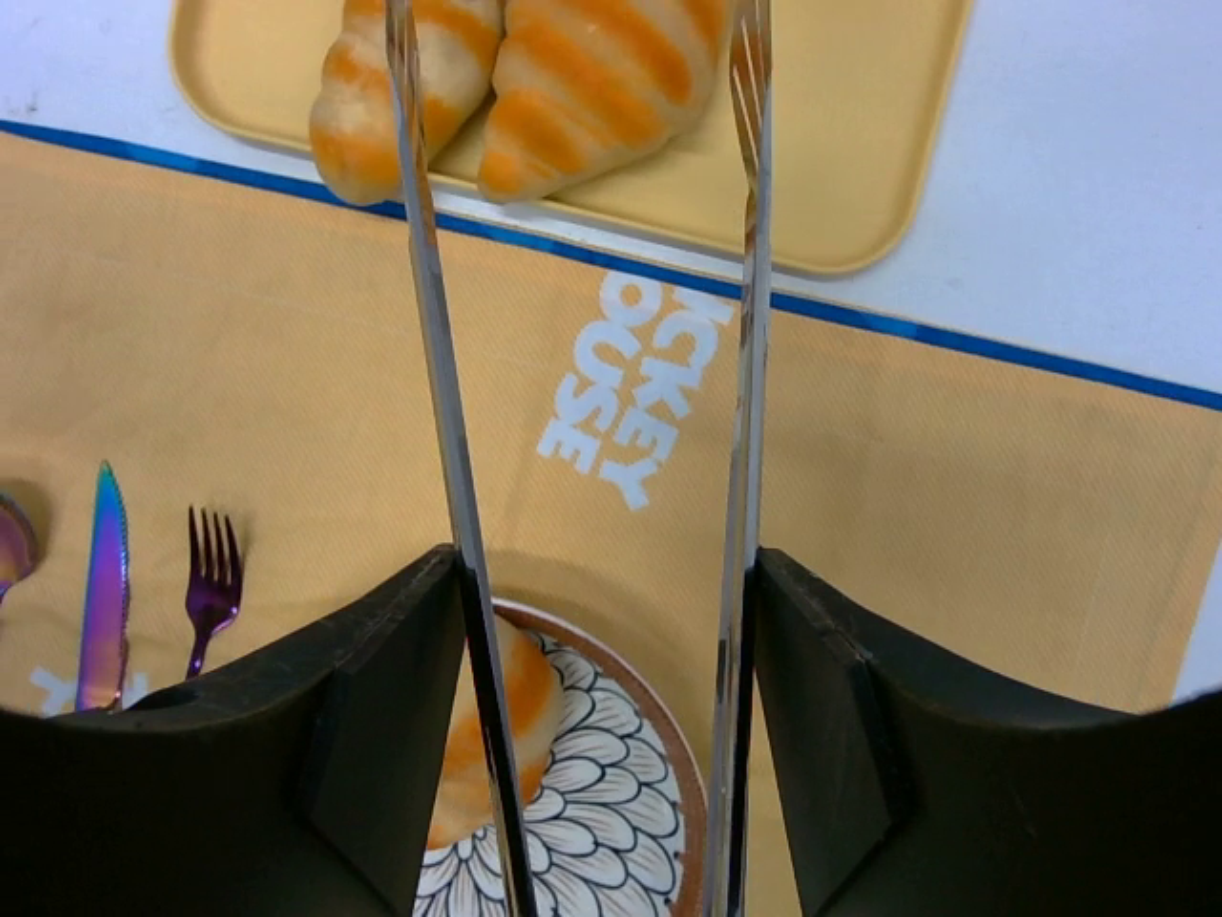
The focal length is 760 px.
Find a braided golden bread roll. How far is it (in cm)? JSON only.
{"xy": [600, 81], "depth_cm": 25.7}
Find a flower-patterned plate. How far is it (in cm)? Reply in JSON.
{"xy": [617, 807], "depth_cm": 31.7}
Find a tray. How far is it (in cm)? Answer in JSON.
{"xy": [863, 67], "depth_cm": 29.7}
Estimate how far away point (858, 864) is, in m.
0.08
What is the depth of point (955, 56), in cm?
29.3
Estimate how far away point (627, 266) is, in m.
0.31
